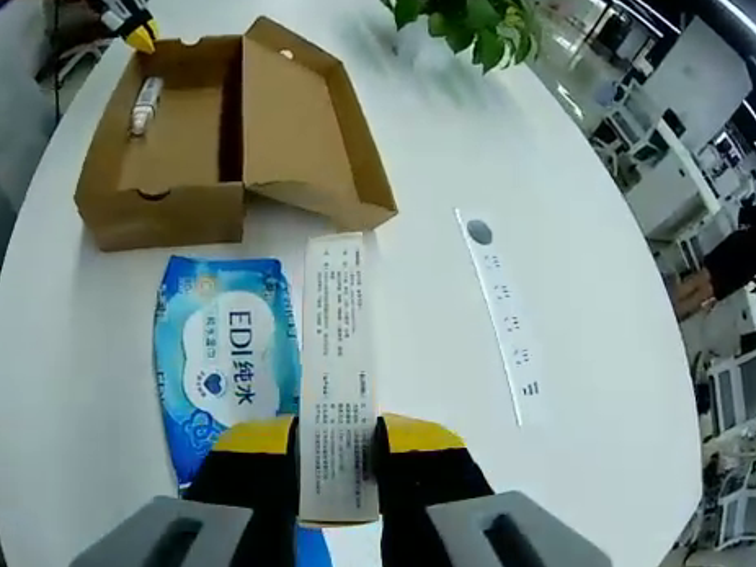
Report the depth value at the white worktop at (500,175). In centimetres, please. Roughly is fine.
approx. 50 cm
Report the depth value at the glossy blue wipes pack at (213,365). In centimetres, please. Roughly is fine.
approx. 24 cm
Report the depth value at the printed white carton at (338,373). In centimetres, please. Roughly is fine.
approx. 12 cm
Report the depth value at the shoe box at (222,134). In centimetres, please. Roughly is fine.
approx. 40 cm
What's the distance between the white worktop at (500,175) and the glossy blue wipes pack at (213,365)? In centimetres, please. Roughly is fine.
approx. 50 cm
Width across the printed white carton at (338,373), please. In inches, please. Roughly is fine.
approx. 1 in
